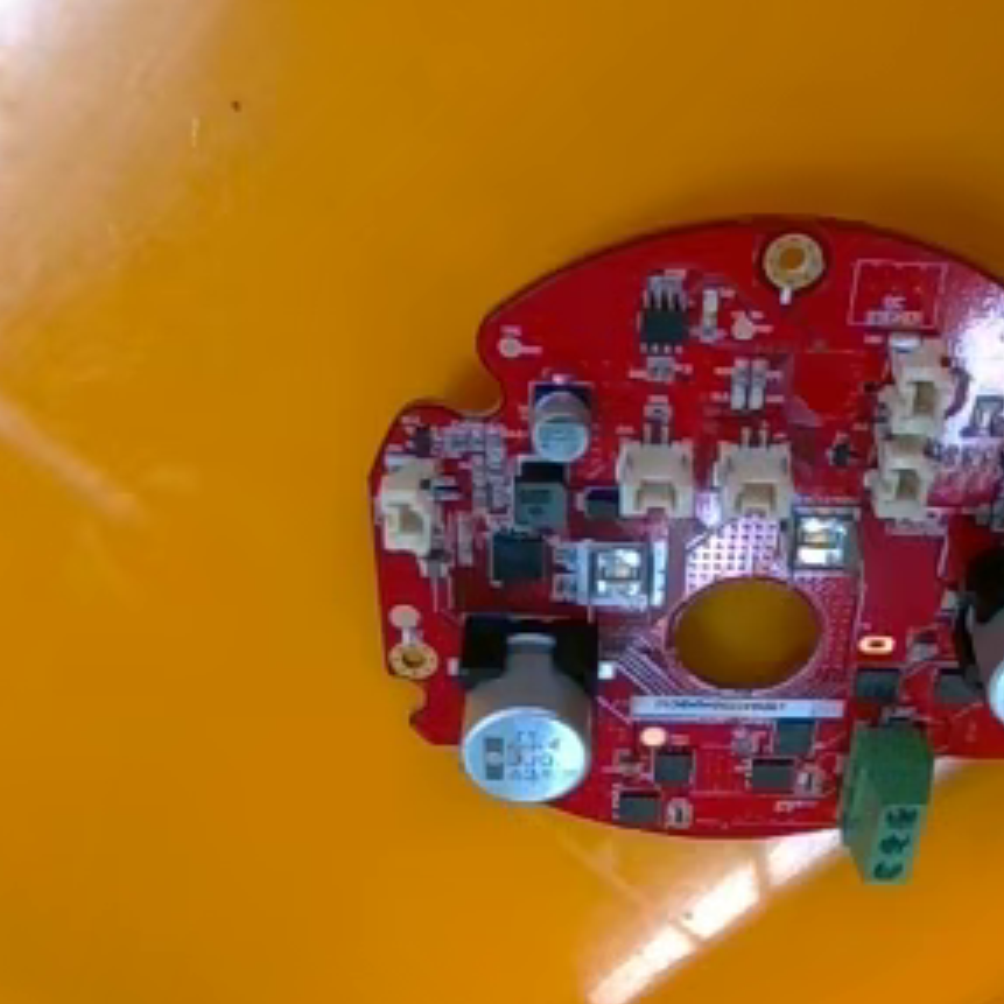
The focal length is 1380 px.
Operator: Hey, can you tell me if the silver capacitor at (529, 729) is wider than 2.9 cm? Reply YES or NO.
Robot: NO
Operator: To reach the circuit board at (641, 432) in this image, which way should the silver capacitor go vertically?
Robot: Up
